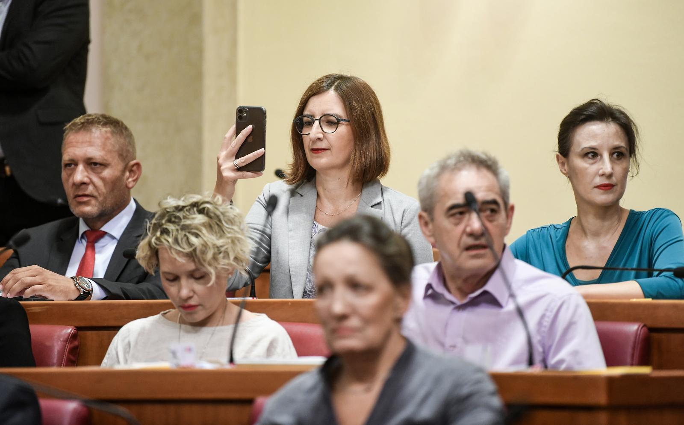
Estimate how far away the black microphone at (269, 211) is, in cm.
790.8
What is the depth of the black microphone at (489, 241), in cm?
766.7
